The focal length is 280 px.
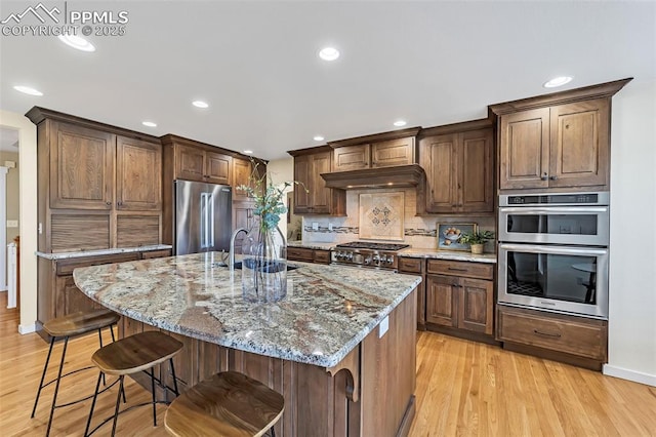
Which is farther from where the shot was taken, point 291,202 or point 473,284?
point 291,202

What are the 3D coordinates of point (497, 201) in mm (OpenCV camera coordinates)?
(1709, -170, 2828)

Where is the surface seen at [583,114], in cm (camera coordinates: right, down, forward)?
(219, -89, 241)

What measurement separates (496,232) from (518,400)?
4.82 ft

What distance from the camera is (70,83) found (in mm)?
2293

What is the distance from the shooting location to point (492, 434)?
1707 millimetres

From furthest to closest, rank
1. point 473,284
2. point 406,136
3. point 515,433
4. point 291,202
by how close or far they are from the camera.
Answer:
point 291,202 > point 406,136 > point 473,284 > point 515,433

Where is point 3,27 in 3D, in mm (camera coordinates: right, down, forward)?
(-1864, -1099, 1613)

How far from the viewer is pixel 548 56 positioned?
1.88 meters

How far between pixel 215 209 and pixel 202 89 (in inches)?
89.8

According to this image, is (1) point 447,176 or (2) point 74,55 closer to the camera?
(2) point 74,55

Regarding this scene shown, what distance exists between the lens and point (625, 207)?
7.54 ft

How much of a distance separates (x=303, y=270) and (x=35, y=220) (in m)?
3.25

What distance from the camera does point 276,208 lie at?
1444mm

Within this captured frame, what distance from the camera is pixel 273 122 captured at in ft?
10.6

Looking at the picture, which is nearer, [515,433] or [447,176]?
[515,433]

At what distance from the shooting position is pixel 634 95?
7.50ft

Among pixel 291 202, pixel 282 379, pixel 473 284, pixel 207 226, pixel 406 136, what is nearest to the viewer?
pixel 282 379

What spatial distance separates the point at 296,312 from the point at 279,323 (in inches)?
5.6

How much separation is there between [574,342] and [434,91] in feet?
8.13

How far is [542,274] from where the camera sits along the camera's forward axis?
2.56m

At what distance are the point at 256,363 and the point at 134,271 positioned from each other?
126 cm

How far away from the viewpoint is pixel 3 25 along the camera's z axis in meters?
1.60
